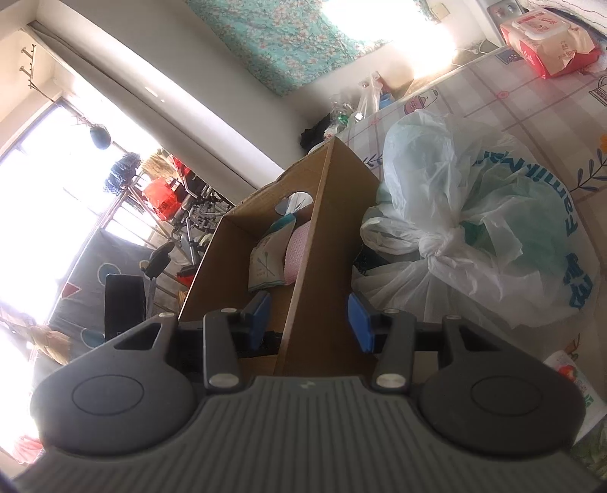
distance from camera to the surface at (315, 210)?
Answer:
Looks like 27.0 centimeters.
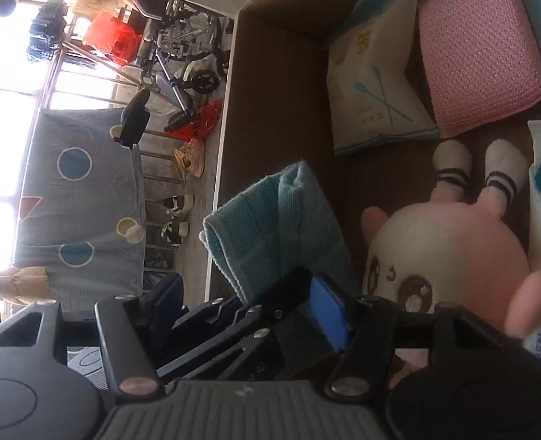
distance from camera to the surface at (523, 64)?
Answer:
Looks like 15.2 centimeters.
